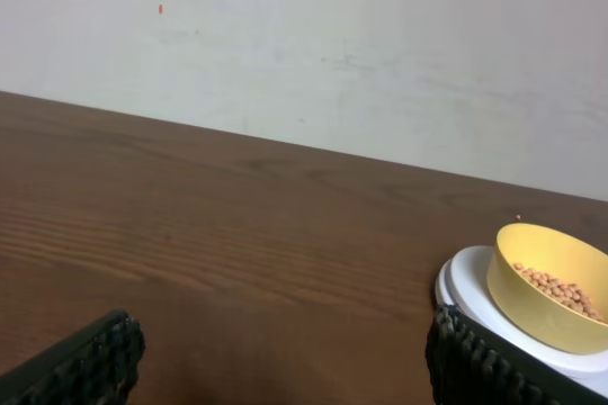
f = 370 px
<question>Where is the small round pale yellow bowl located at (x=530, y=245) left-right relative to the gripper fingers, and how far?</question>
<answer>23.0 centimeters to the right.</answer>
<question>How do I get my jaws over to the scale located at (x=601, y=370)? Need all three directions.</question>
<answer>23.9 centimeters to the right, 16.4 centimeters down and 12.1 centimeters forward.</answer>
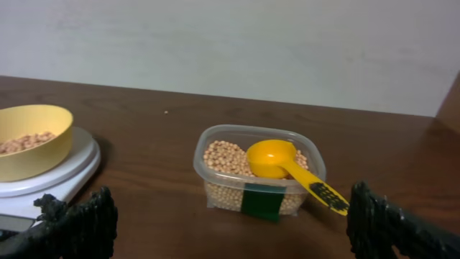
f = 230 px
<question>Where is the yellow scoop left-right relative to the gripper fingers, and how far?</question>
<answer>5.4 centimeters to the right.</answer>
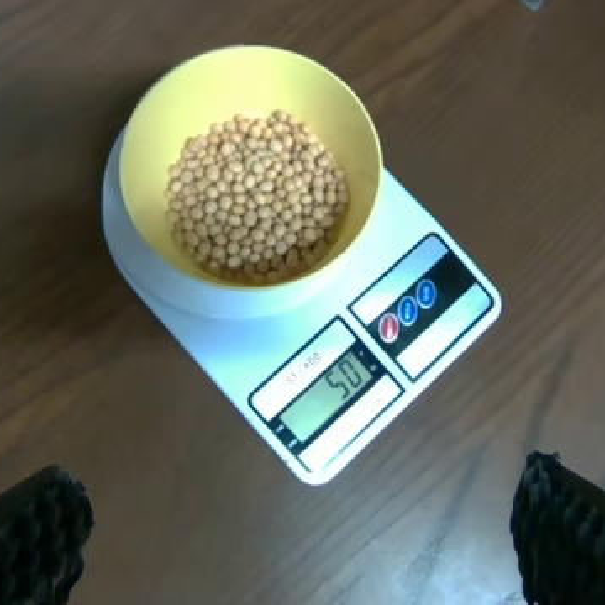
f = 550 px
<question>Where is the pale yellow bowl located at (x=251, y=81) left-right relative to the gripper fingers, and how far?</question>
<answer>2.5 centimeters to the left.</answer>
